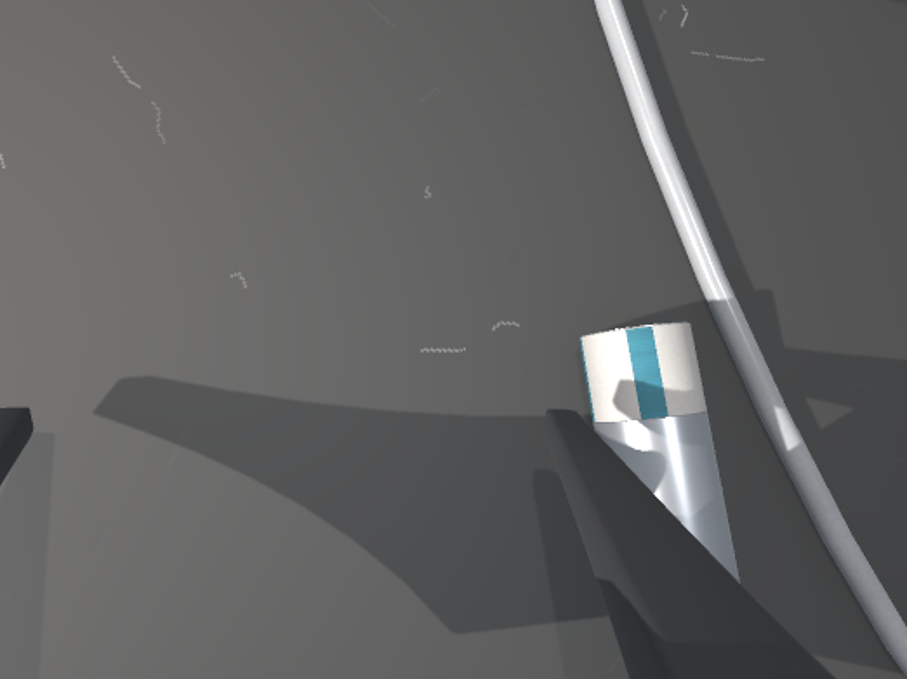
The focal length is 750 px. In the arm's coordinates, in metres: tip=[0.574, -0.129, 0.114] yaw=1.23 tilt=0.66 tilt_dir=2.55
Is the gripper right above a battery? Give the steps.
Battery: at (661, 422)
Going straight down, the gripper lands at: (278, 420)
Offset right in the picture: about 0.067 m
Offset up in the picture: about -0.001 m
Picture right, in the arm's axes = (cos(yaw), sin(yaw)) = (cos(1.23), sin(1.23)) = (0.334, 0.942)
Picture up, in the arm's axes = (-sin(yaw), cos(yaw)) = (-0.942, 0.334)
Move = offset right * picture right + offset up * picture up = 0.067 * (0.334, 0.942) + (-0.001) * (-0.942, 0.334) = (0.023, 0.063) m
Target = tip + move = (0.574, -0.129) + (0.023, 0.063) = (0.597, -0.066) m
Distance to move = sqrt(0.023^2 + 0.063^2) = 0.067 m
Lined up (within 0.02 m)? 0.067 >= 0.02, so no
